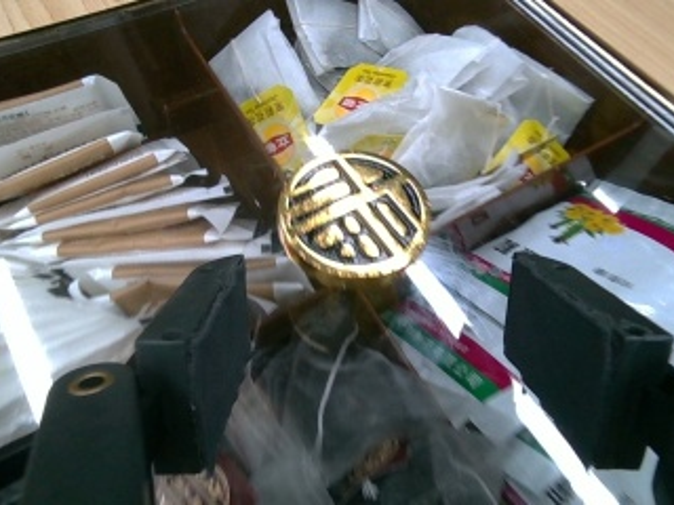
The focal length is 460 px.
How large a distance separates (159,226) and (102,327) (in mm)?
38

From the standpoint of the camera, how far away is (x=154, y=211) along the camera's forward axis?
0.142m

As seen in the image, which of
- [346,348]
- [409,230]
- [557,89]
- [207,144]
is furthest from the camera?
[207,144]

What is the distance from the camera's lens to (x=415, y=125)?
0.509 ft

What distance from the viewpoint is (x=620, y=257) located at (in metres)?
0.141

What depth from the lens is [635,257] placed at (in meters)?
0.139

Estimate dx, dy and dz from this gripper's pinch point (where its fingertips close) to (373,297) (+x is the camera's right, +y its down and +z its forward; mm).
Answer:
(1, 6, 18)

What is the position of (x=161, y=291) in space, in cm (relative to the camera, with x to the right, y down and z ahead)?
(-4.6, 1.0, 12.0)

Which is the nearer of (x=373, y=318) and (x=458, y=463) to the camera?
(x=458, y=463)

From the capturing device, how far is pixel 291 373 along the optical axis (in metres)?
0.112

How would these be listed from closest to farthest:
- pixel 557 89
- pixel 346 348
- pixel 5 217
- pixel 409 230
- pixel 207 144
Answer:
pixel 409 230 < pixel 346 348 < pixel 5 217 < pixel 557 89 < pixel 207 144

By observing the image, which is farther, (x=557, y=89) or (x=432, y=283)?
(x=557, y=89)

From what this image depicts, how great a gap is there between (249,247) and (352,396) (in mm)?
58

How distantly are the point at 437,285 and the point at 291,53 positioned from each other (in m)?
0.104

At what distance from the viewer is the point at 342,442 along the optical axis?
0.102 m

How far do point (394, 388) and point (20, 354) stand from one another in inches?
3.56

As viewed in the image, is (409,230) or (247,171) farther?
(247,171)

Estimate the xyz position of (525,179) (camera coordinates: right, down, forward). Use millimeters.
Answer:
(60, -23, 144)

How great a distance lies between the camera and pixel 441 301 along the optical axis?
14.8 centimetres

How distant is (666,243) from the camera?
14.2 cm

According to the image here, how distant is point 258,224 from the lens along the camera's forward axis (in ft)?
0.503

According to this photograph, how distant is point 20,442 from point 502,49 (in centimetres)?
19.2

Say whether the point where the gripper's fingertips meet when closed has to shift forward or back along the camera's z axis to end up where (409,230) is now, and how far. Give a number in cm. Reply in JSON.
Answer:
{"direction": "back", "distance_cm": 1.9}

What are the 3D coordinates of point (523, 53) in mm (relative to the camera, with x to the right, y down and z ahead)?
(77, -82, 188)

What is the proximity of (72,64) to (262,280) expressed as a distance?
11.2 cm

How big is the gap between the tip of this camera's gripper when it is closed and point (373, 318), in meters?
0.014

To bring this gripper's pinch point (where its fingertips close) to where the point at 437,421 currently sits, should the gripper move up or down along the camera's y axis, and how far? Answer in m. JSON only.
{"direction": "down", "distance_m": 0.032}
